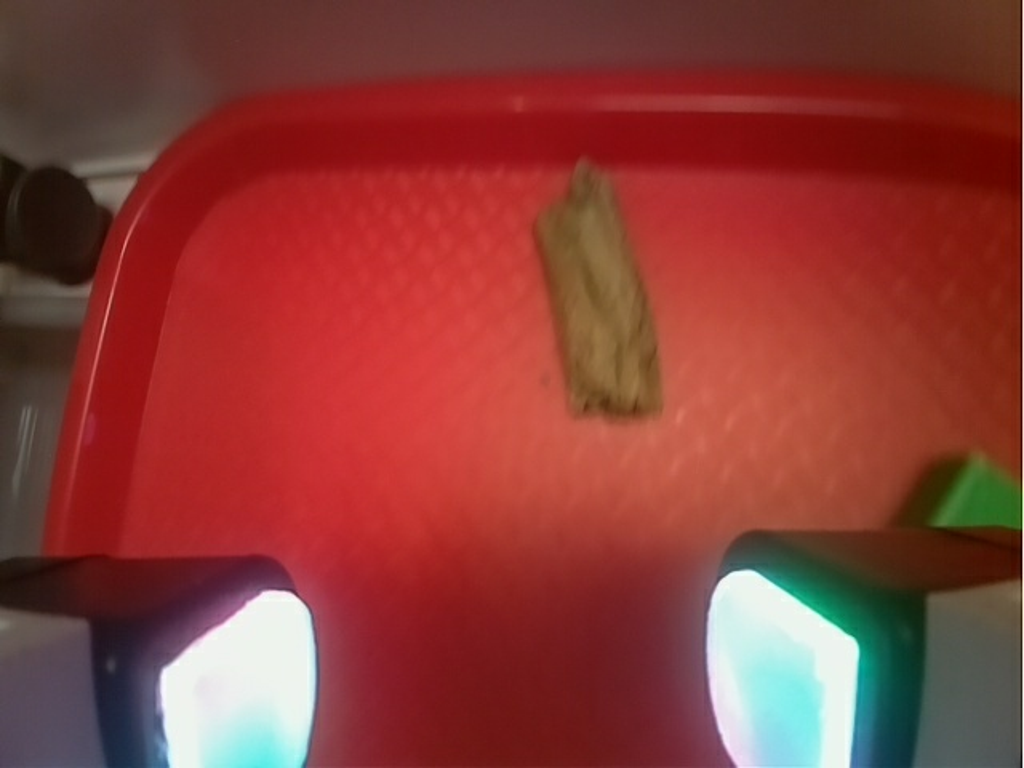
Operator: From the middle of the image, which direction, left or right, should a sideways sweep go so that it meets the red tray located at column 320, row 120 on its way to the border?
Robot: left
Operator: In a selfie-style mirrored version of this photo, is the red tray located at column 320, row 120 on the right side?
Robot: yes
